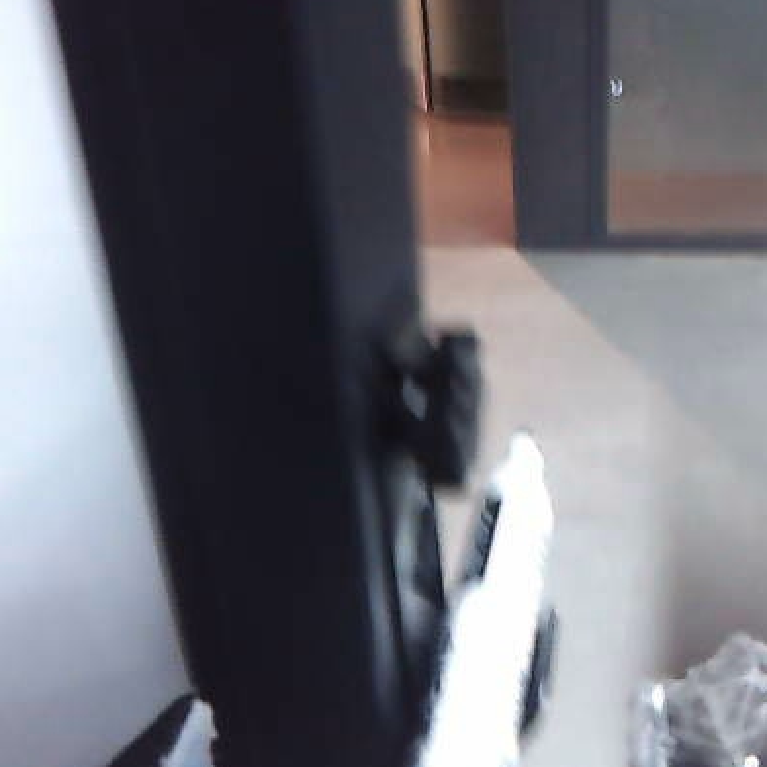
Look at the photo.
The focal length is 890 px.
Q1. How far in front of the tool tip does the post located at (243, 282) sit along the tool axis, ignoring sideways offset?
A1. approximately 2.7 centimeters

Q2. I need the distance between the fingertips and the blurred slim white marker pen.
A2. approximately 4.5 centimeters

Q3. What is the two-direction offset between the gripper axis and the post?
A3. left by 2.2 centimeters, up by 3.6 centimeters

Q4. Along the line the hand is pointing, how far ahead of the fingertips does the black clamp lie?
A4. approximately 3.2 centimeters

